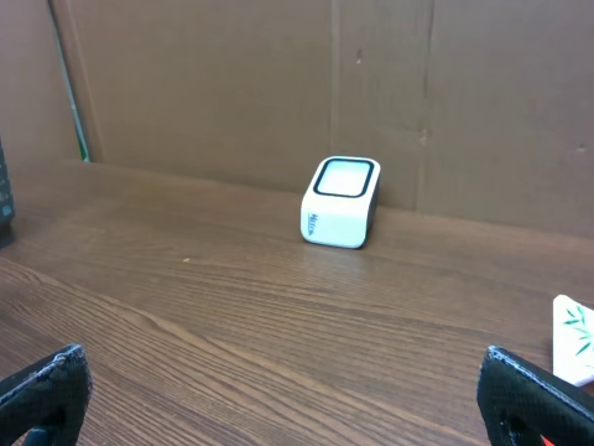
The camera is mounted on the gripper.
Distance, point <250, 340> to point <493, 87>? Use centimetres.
Around 43.9 cm, point to point.
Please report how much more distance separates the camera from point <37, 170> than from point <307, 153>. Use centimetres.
Just about 23.4 cm.
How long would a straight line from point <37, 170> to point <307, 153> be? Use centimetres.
~68.0 cm
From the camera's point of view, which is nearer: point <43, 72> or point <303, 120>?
Pretty sure it's point <303, 120>.
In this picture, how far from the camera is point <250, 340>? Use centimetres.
Close to 38.0 cm.
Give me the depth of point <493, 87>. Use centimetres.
52.6 cm, roughly.
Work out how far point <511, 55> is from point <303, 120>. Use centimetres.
~31.0 cm
